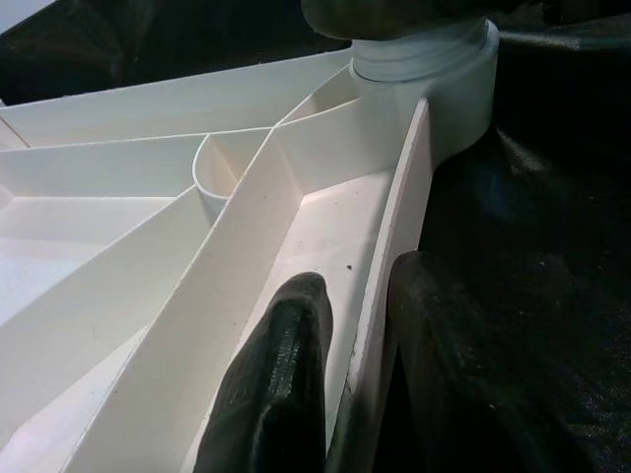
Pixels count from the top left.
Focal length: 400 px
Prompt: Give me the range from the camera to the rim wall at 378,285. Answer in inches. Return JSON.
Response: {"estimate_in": 3.3}

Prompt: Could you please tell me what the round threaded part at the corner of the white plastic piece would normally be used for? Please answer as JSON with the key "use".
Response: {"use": "joining a matching part by screwing it on or in"}

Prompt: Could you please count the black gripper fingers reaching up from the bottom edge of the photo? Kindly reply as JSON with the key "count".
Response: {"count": 2}

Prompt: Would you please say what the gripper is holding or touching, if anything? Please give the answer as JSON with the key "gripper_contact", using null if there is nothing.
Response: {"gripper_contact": "the outer upright wall of the white plastic piece, which is between the fingers"}

